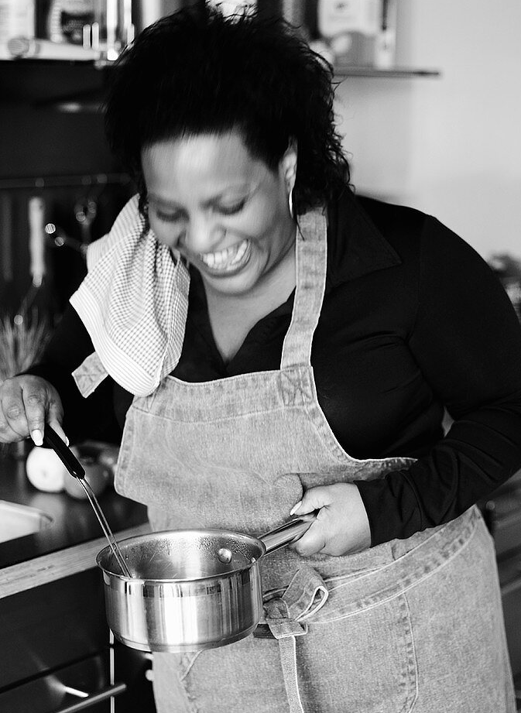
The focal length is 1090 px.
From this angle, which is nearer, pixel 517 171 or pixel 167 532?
pixel 167 532

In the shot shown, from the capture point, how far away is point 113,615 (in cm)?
105

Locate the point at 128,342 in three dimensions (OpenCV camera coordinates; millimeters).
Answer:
(-153, -16, 1269)

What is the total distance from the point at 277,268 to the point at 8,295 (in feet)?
2.80

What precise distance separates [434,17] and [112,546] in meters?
1.59

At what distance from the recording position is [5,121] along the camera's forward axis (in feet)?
6.30

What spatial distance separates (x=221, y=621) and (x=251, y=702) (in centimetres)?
30

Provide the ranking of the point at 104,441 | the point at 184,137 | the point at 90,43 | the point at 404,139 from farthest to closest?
1. the point at 404,139
2. the point at 90,43
3. the point at 104,441
4. the point at 184,137

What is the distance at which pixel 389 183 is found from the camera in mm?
2339

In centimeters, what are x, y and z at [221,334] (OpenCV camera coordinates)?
(-5, -3, 130)

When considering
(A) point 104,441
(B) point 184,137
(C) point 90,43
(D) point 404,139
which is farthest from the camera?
(D) point 404,139

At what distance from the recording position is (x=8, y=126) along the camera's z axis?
6.32ft

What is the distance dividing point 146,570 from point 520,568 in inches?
52.4

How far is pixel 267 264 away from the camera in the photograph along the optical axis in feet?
4.01

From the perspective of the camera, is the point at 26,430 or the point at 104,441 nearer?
the point at 26,430

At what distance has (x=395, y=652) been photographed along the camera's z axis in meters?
1.23

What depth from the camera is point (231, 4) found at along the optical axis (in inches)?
75.6

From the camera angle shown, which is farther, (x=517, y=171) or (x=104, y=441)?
(x=517, y=171)

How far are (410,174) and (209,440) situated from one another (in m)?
1.24

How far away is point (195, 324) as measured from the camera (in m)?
1.31

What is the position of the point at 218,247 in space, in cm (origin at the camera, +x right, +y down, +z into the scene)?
(-4, -11, 114)

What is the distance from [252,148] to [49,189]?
945mm

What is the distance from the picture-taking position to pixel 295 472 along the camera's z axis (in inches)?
48.7
